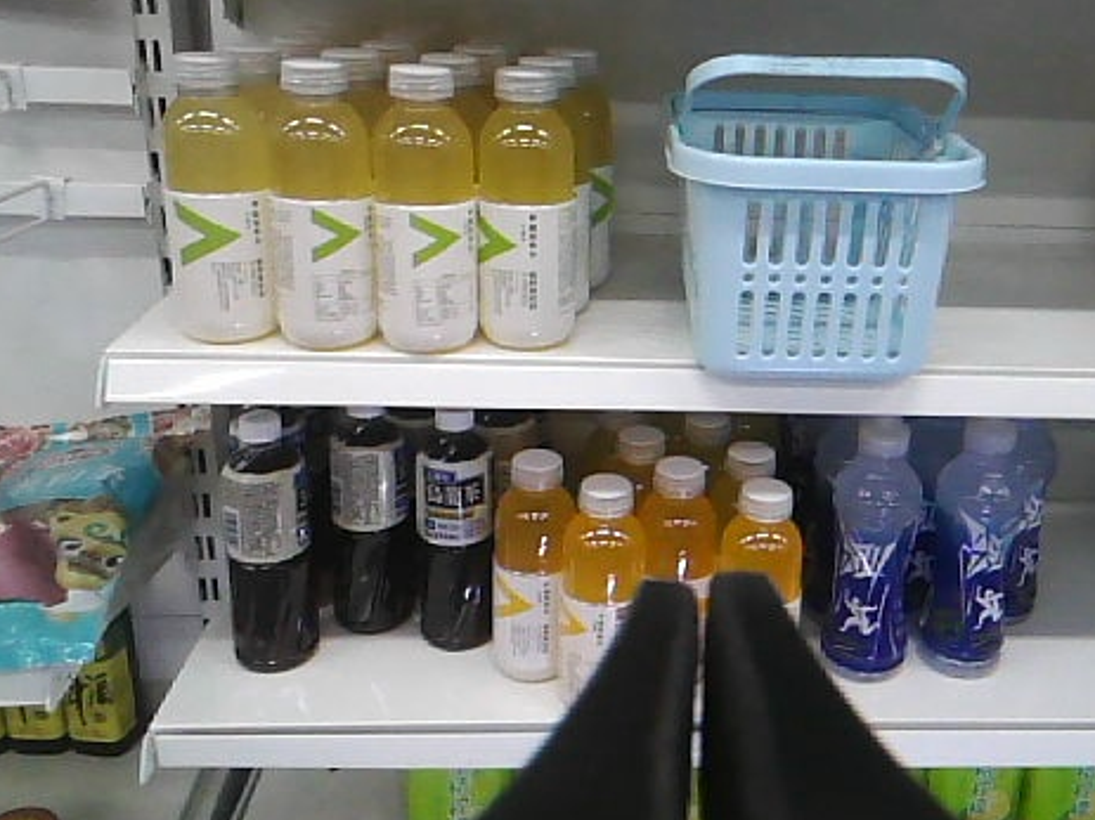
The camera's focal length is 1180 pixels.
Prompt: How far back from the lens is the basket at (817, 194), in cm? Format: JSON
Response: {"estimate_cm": 71.7}

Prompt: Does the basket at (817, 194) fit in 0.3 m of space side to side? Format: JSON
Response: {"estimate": true}

